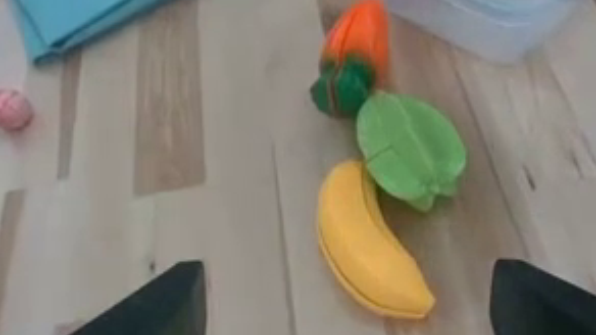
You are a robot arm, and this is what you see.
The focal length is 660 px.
1. How far into the scene is pixel (486, 121), counting from the camera? Roughly is fine.
39 cm
2. How far into the scene is pixel (194, 244), counting from the camera? Roughly is fine.
38 cm
3. Estimate the distance between the camera and pixel (468, 139). Roughly is fine.
39 cm
4. How far away from the viewer does pixel (311, 329) sit? Roughly is fine.
34 cm
5. Pixel (337, 270) is it farther from camera than pixel (182, 162)? Answer yes or no.
No
6. How far back from the lens is pixel (43, 184)? Roughly is fine.
42 cm
